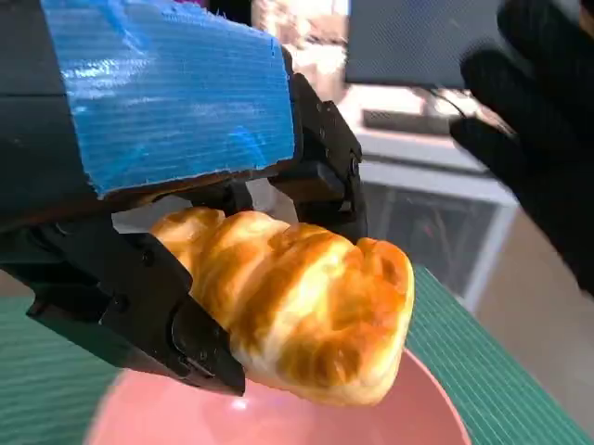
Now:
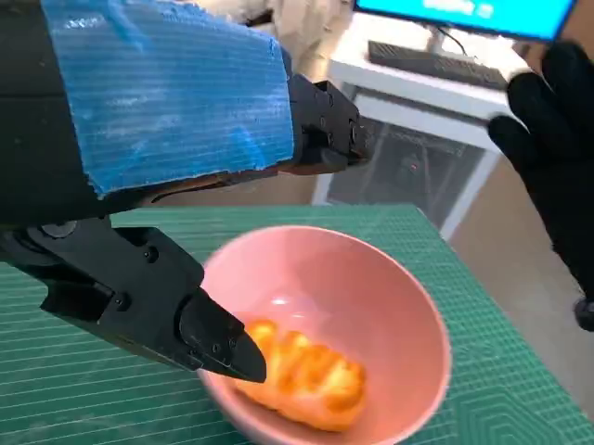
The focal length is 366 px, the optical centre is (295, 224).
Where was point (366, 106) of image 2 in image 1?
[369, 170]
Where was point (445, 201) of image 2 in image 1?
[465, 263]
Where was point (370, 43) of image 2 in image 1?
[365, 111]
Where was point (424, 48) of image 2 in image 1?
[418, 112]
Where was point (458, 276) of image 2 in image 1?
[482, 349]
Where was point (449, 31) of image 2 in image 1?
[442, 93]
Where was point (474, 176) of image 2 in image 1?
[492, 234]
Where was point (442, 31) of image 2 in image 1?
[434, 94]
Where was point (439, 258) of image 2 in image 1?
[456, 326]
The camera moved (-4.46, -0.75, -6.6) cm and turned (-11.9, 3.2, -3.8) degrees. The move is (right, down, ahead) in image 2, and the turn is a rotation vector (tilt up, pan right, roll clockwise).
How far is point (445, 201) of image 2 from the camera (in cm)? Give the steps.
Same point in image 1: (465, 263)
Lens distortion: small
Corrected for the turn = (465, 263) rotated by (11.9, -3.2, 3.8) degrees = (440, 197)
Disparity in x = 440 − 445 = -5 px, too small to triangulate
Depth ≈ 134.6 cm
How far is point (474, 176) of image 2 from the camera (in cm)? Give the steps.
Same point in image 1: (492, 234)
Lens distortion: small
Corrected for the turn = (492, 234) rotated by (11.9, -3.2, 3.8) degrees = (470, 170)
Disparity in y = 170 − 176 = -6 px, too small to triangulate
Depth ≈ 124.4 cm
